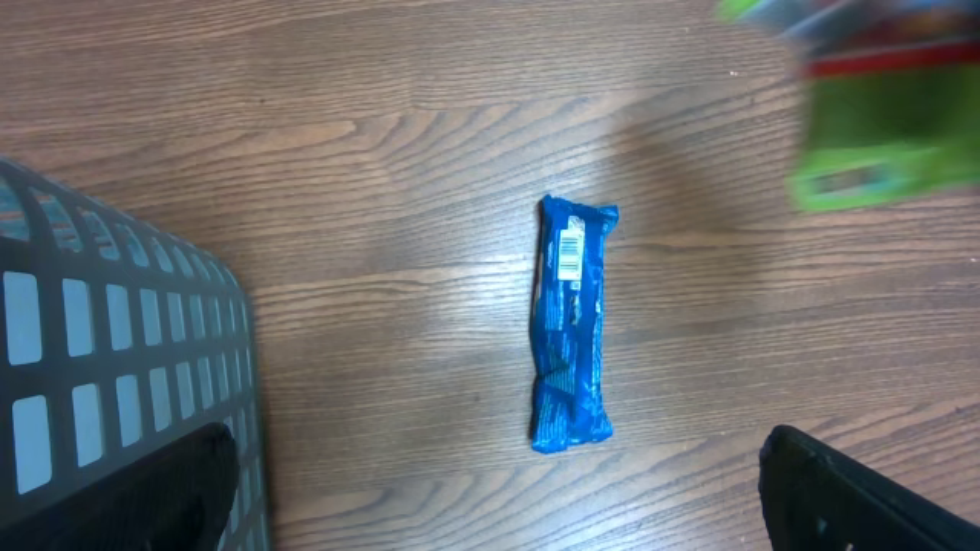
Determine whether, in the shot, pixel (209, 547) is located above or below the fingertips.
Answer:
Pixel (209, 547) appears below the fingertips in the shot.
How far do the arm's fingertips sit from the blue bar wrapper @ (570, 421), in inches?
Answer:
About 11.3 inches.
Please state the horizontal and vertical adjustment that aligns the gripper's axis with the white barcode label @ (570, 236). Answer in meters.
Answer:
You'd move 0.058 meters to the right and 0.063 meters down.
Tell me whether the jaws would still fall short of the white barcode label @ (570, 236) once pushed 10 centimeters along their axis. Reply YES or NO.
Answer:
YES
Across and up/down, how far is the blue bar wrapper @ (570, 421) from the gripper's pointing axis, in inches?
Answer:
The sideways and vertical offset from the gripper's axis to the blue bar wrapper @ (570, 421) is 2.3 inches to the right and 7.3 inches down.
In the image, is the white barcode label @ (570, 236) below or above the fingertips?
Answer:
In the image, the white barcode label @ (570, 236) is above the fingertips.
